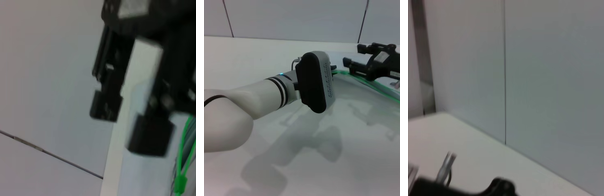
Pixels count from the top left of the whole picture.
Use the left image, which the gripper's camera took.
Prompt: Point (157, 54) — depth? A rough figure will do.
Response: ~477 millimeters

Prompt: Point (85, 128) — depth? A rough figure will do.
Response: ~436 millimeters

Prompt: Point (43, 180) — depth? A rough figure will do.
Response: ~359 millimeters

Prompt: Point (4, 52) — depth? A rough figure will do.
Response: ~389 millimeters

